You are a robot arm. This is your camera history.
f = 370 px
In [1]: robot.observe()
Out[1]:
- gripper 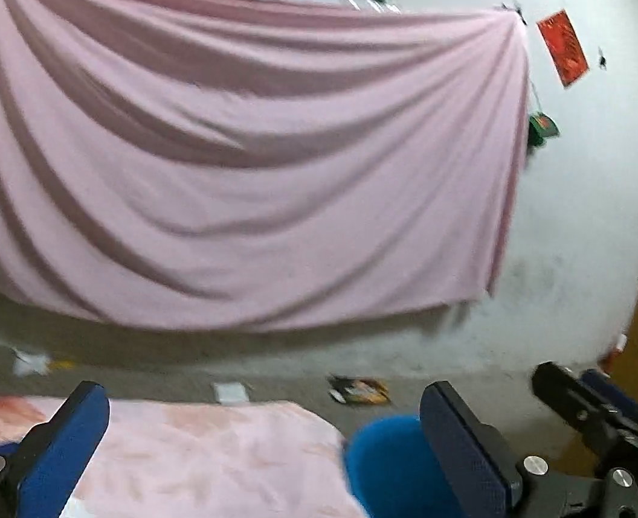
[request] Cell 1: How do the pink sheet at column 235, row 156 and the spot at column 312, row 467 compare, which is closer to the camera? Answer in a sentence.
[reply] Of the two, the pink sheet at column 235, row 156 and the spot at column 312, row 467, the one nearest the camera is the spot at column 312, row 467.
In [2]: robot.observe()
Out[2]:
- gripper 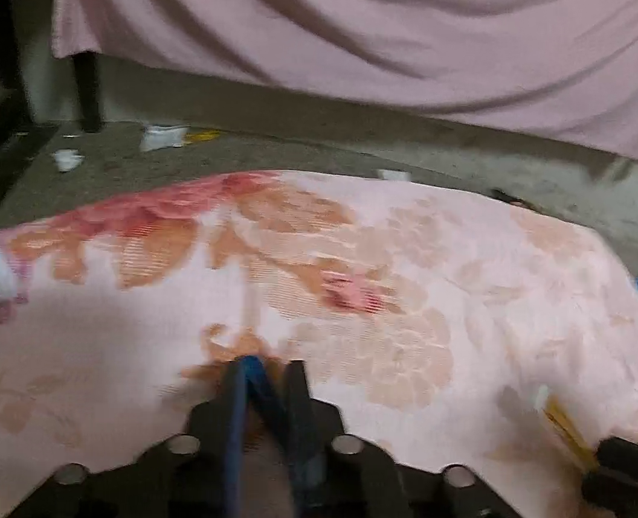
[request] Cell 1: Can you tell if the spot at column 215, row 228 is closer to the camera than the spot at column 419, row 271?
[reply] Yes
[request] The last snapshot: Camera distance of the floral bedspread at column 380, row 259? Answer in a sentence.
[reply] The z-distance from the camera to the floral bedspread at column 380, row 259 is 5.4 inches.
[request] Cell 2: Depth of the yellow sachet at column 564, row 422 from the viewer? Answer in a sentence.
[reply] The scene depth at the yellow sachet at column 564, row 422 is 4.5 inches.
